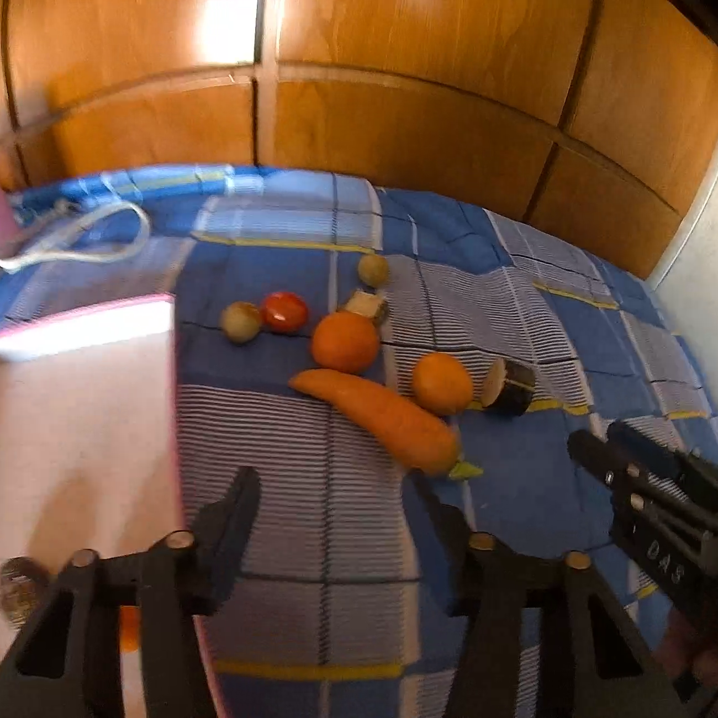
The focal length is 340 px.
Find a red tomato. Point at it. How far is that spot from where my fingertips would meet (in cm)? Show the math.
Where the fingertips would meet: pixel (328, 473), depth ≈ 13.1 cm
Red tomato: pixel (284, 311), depth ≈ 21.7 cm
Forward = object depth - fingertip depth = 21.7 - 13.1 = 8.6 cm
Right of the fingertips ≈ -2.9 cm
Down from the fingertips ≈ -8.3 cm
Distance = √(forward² + right² + down²) = √(8.6² + (-2.9)² + (-8.3)²) = 12.3 cm
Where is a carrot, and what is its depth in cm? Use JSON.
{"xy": [382, 420], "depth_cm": 17.7}
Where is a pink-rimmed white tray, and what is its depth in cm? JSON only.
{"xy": [56, 420], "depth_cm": 16.3}
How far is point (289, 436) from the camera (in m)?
0.183
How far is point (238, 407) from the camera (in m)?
0.190
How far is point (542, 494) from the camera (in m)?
0.175
